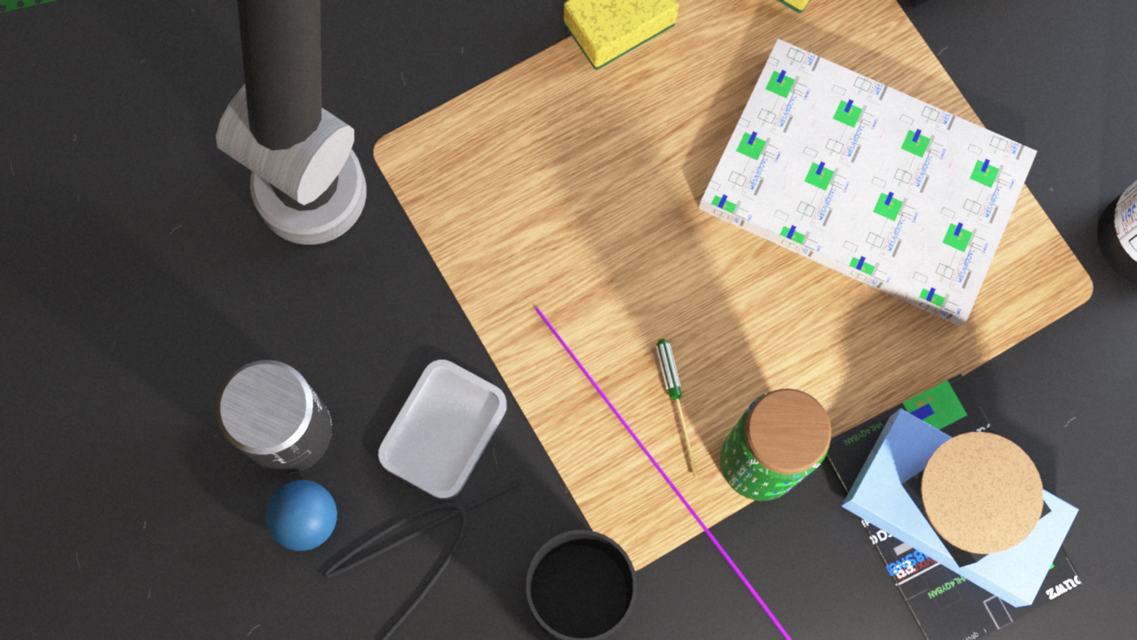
The real-world distance between the ball at 300,515 and the point at 718,206 is approximately 0.44 m.
The book at 869,182 lies at roughly 1.24 m from the camera.
Subtracting the depth of the jar at 776,444 from that of the sponge at 616,25 gives 0.21 m.
A string stretched from the jar at 776,444 to the point at 700,454 would measure 0.16 m.
Relative to the camera, the point at 578,598 sits at a depth of 1.17 m.
The segment joining the point at 578,598 and the point at 925,542 has a length of 0.28 m.
